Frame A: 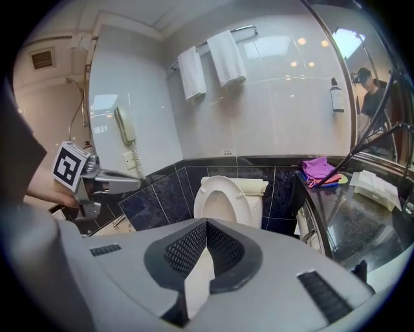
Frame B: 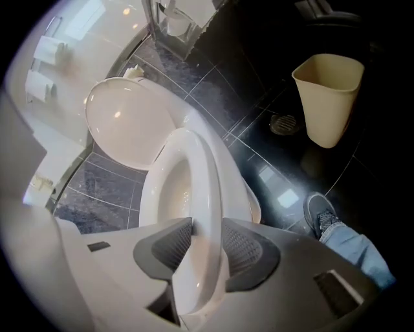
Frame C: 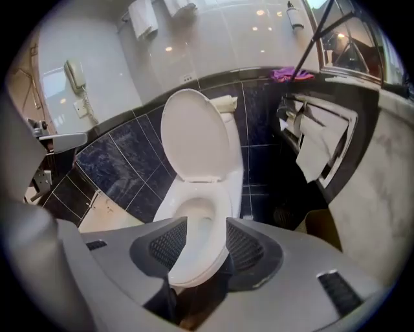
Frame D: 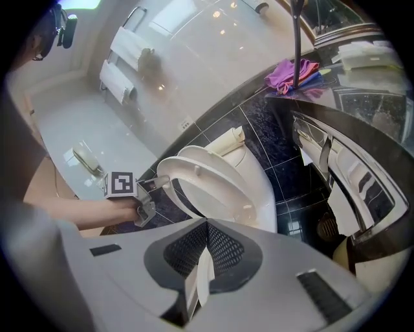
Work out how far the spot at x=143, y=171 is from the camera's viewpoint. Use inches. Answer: 24.8
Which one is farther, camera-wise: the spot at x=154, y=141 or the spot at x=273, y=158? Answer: spot at x=154, y=141
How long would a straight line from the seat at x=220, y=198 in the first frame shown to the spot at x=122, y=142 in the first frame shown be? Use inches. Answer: 24.5
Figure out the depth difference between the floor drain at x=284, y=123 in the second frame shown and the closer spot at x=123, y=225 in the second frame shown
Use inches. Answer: 2.7
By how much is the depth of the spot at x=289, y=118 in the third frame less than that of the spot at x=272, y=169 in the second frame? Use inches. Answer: 8.4
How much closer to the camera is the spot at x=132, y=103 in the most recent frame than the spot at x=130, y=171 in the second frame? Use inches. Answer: 7.6
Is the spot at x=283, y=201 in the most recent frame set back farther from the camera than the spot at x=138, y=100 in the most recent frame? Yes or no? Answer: yes
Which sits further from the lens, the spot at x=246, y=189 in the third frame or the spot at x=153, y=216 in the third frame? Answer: spot at x=246, y=189 in the third frame
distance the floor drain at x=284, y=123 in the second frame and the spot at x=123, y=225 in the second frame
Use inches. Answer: 42.8
